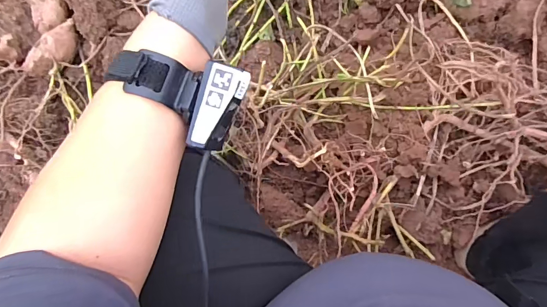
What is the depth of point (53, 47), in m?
0.654
